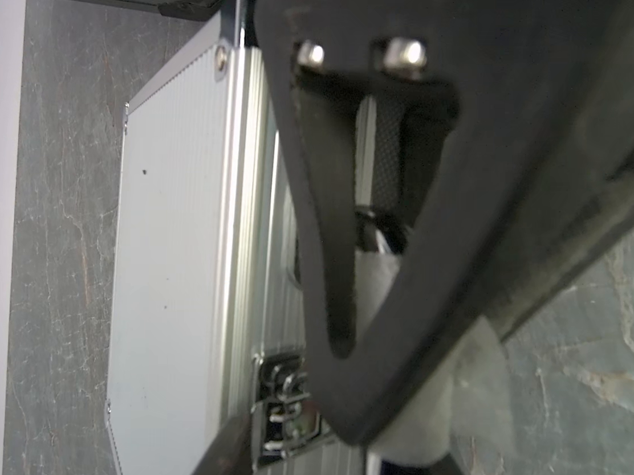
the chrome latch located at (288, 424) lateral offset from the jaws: 8mm to the left
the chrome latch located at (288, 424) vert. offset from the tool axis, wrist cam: 4mm up
